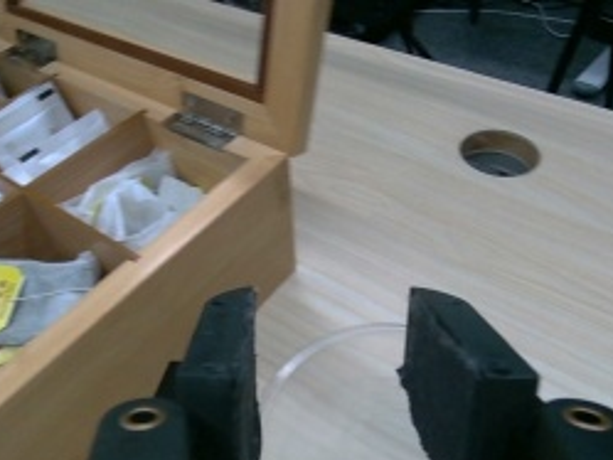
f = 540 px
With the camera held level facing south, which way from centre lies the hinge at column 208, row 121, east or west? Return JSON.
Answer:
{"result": "east"}
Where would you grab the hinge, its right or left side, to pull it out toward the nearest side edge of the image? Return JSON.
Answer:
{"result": "left"}
